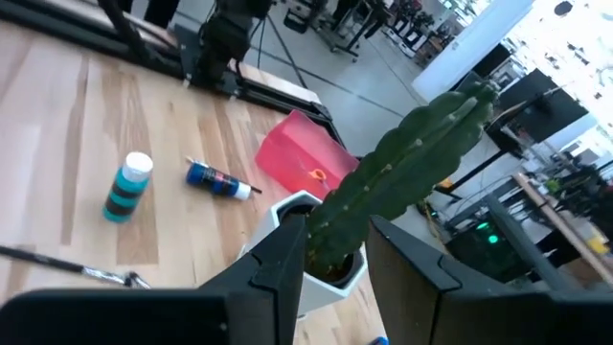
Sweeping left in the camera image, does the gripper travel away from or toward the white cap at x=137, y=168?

toward

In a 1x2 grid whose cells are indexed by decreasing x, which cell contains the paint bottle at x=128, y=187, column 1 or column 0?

column 1

